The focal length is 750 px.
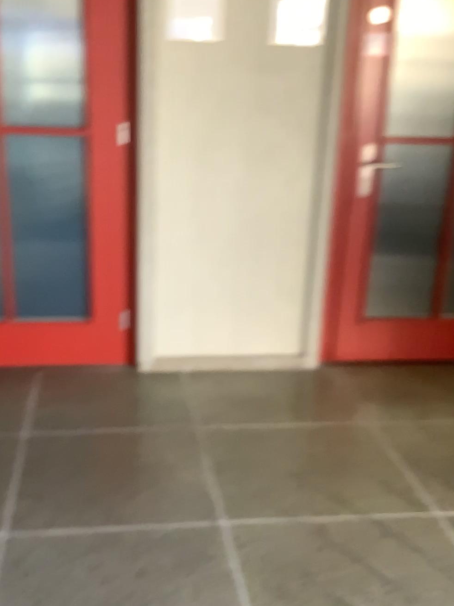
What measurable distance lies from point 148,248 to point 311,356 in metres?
0.99

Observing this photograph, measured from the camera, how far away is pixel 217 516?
8.08 feet

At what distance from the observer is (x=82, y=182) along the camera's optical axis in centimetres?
340

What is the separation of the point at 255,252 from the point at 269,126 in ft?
1.88

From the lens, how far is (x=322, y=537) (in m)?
2.38

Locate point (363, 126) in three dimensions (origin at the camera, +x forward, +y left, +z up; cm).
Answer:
(355, -63, 82)

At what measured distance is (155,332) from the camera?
11.8ft

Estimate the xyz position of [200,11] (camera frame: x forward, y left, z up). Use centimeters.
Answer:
(322, 11, 122)

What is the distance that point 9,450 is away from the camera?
9.21 feet

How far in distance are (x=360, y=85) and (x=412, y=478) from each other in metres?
1.79

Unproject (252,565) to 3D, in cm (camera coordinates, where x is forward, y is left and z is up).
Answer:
(222, -8, -78)

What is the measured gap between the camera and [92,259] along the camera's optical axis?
3501mm

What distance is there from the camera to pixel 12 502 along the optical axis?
247cm

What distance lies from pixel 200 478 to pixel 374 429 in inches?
33.3

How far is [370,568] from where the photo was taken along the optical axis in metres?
2.23

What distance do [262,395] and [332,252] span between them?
80 cm

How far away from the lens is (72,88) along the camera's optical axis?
10.9ft

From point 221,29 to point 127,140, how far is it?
0.62 metres
